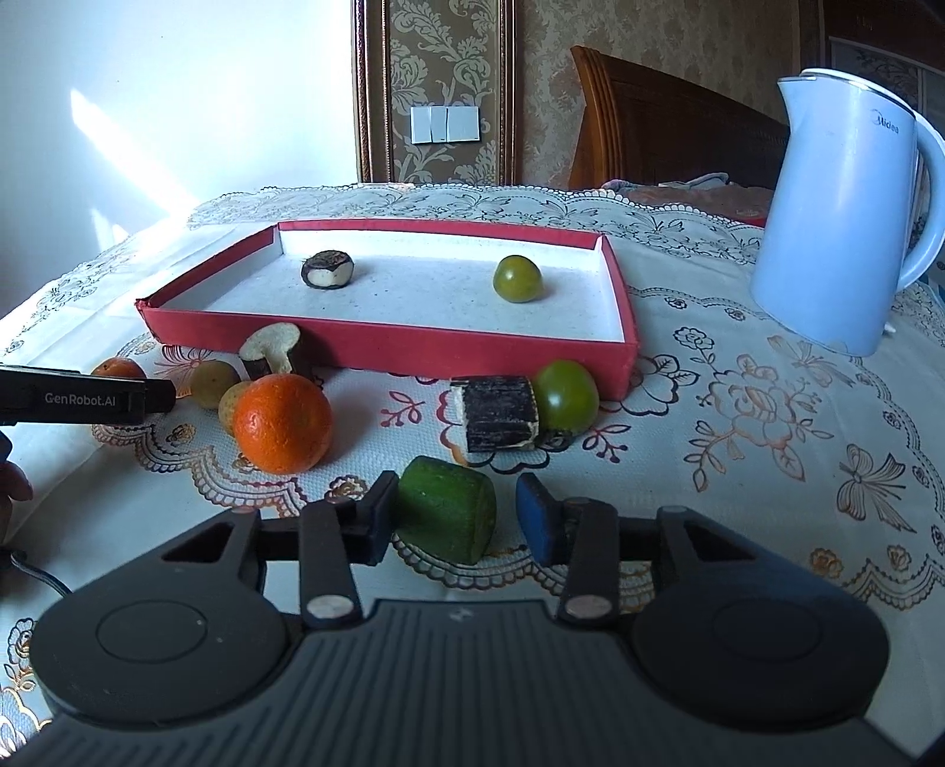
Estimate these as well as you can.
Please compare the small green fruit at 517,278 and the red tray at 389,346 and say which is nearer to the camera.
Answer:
red tray
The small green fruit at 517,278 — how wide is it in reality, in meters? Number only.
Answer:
0.034
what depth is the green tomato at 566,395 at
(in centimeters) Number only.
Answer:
18.2
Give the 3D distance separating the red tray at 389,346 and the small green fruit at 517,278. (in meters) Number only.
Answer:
0.111
